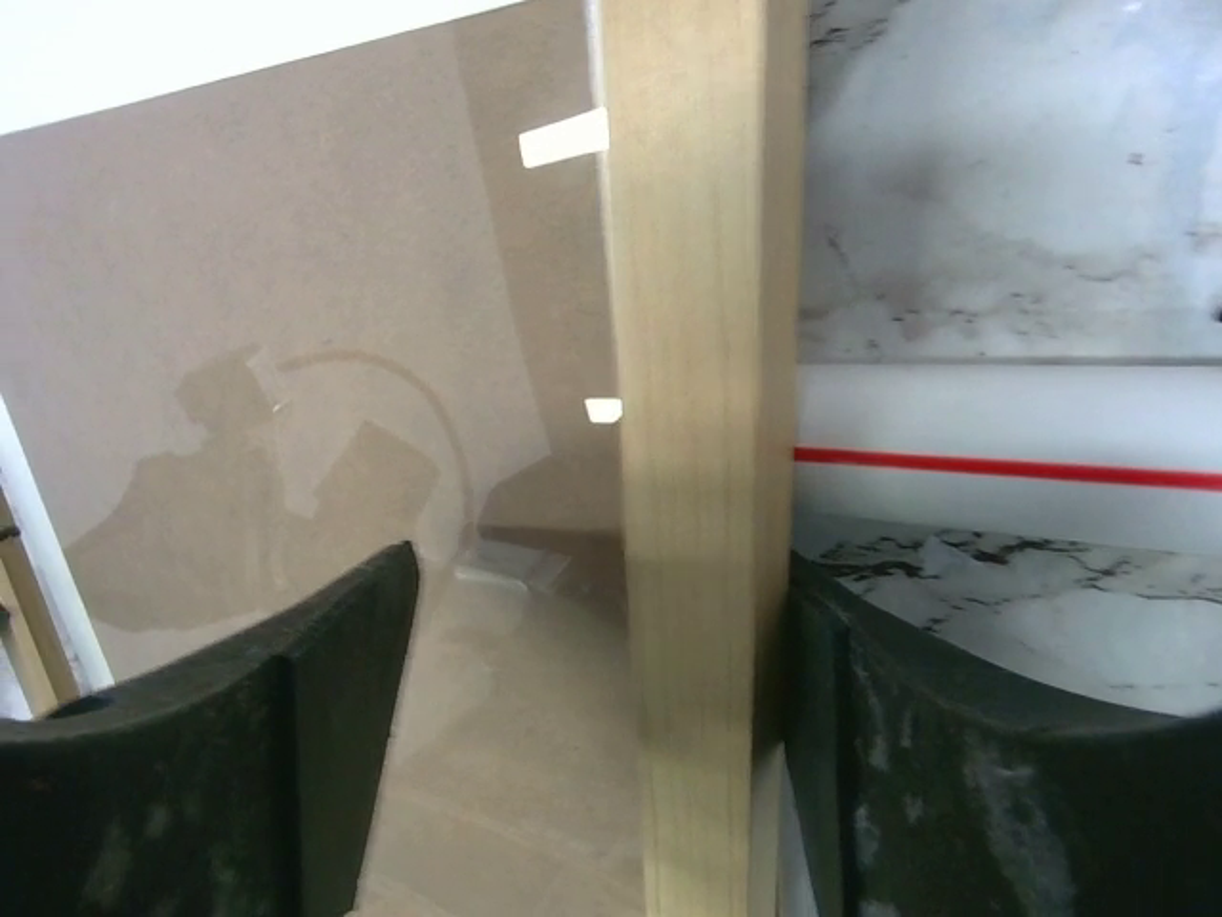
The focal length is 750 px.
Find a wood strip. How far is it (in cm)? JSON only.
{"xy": [707, 77], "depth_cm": 9.9}
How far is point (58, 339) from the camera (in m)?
0.23
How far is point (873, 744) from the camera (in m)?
0.09
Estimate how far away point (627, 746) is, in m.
0.18
